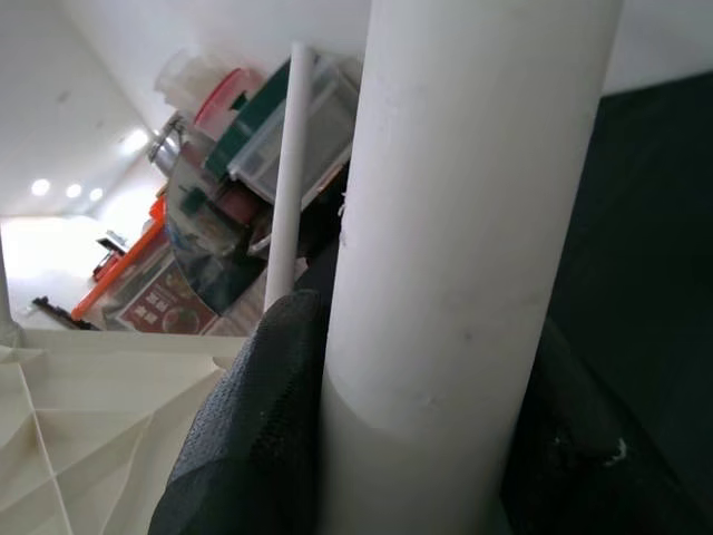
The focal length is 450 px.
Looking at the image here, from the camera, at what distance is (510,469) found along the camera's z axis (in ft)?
0.218

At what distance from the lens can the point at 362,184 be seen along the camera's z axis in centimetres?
6.2

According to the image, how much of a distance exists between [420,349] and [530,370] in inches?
0.74

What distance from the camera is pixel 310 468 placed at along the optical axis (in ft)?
0.205

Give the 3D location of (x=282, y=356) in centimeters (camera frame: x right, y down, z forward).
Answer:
(-1.2, 1.3, 6.6)

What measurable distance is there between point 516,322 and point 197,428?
0.044m

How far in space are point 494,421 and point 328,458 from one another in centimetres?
2.5

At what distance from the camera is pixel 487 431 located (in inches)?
2.42

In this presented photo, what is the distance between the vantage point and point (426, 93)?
5.6 centimetres

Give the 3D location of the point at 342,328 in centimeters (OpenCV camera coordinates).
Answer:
(-0.3, 0.9, 6.3)

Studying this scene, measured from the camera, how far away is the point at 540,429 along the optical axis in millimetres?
61

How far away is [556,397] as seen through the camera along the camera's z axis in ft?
0.200

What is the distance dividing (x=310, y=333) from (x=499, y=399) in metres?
0.030

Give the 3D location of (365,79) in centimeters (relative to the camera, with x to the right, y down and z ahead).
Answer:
(0.0, -2.6, 6.3)

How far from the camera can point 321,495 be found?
6.7cm

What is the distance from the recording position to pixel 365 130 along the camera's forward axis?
6.2cm

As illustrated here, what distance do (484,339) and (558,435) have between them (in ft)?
0.051
